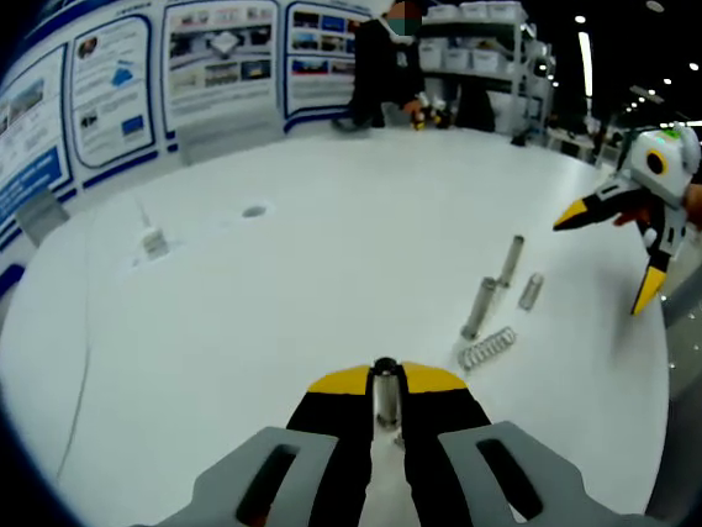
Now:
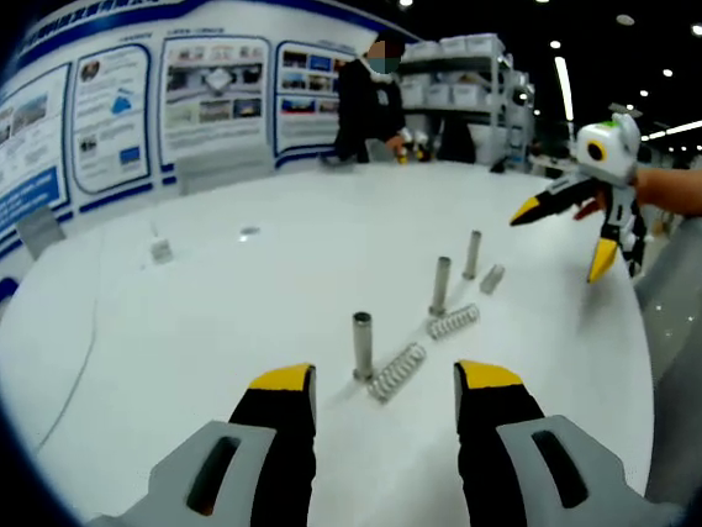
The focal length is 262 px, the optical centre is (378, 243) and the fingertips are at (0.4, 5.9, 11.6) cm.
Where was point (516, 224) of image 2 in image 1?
[559, 229]
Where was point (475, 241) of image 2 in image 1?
[517, 247]
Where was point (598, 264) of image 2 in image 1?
[645, 295]
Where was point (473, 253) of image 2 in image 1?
[512, 260]
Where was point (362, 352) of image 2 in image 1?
[388, 399]
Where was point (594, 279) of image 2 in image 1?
[638, 311]
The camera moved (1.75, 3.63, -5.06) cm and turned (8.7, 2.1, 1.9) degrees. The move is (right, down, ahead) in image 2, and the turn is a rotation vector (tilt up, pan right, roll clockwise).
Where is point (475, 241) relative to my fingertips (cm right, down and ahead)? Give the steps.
In image 1: (517, 247)
Lens distortion: large, but it mostly cancels out here
Corrected for the turn = (517, 247) rotated by (-8.7, -2.1, -1.9) degrees = (507, 282)
Shift in y = 282 - 241 = 41 px
Pixels from centre = 282 - 243 = 39 px
Depth = (focal length × move down - pixels from centre × move ahead) / shift = (262 × 3.63 - 39 × (-5.06)) / 41 = (951.06 - (-197.34)) / 41 = 1148.4 / 41 = 28.0 cm
Right of the camera ≈ 10.9 cm
Down from the camera ≈ -0.2 cm
From the fingertips = (right, down, depth) - fingertips = (10.9, -0.2, 28.0) - (0.4, 5.9, 11.6) = (10.5, -6.1, 16.4) cm
Between the fingers? no
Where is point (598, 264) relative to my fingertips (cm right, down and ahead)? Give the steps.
In image 1: (645, 295)
Lens distortion: too large to triangulate
Estimated depth ≈ 18.2 cm
Right of the camera ≈ 20.8 cm
Down from the camera ≈ 2.0 cm
From the fingertips = (right, down, depth) - fingertips = (20.8, 2.0, 18.2) - (0.4, 5.9, 11.6) = (20.4, -3.9, 6.6) cm
Between the fingers? no
